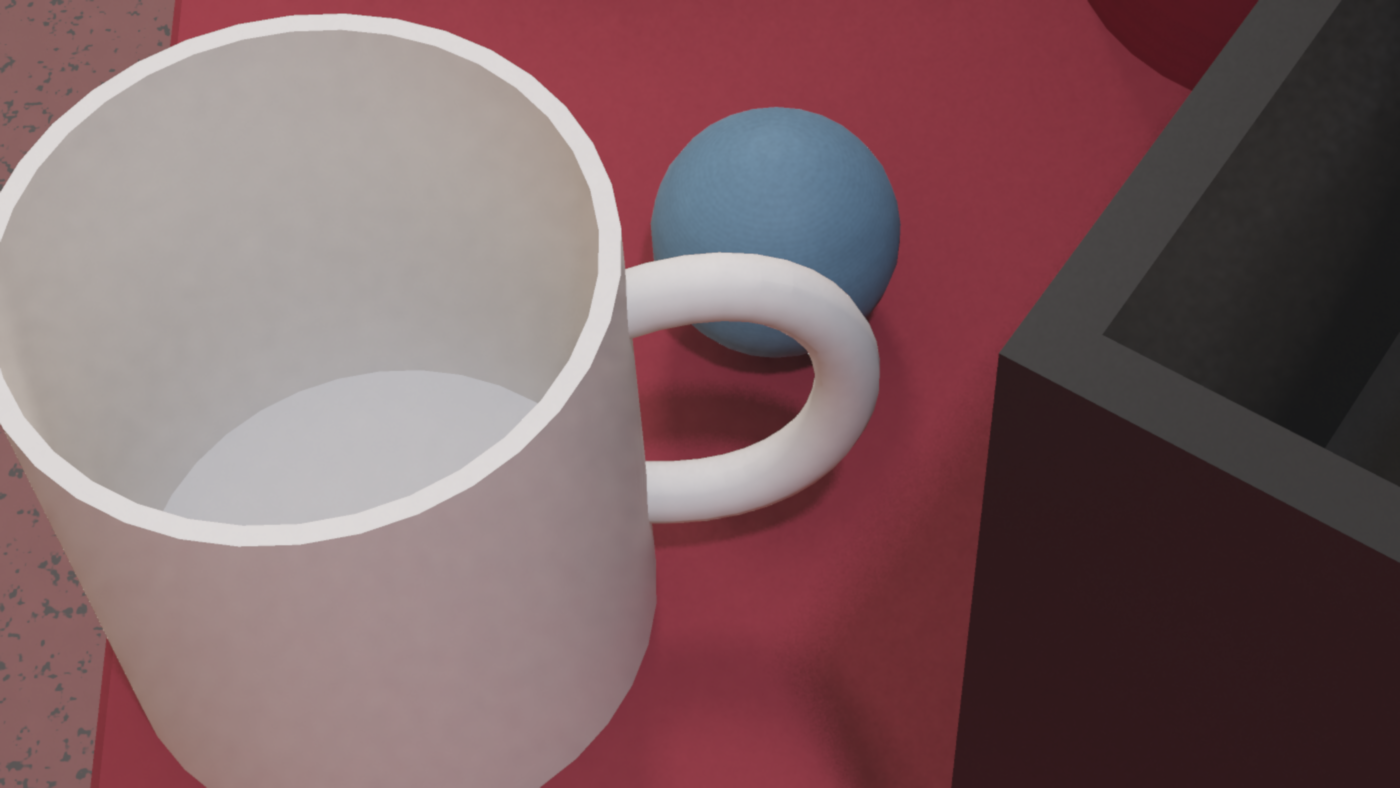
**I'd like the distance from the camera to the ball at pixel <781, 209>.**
Approximately 41.5 centimeters

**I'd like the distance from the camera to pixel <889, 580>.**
Approximately 42.3 centimeters

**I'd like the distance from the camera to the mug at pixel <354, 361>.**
Approximately 44.1 centimeters

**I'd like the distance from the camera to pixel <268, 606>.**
Approximately 33.6 centimeters

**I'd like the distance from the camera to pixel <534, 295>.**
Approximately 40.9 centimeters

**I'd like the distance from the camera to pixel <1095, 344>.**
Approximately 24.3 centimeters

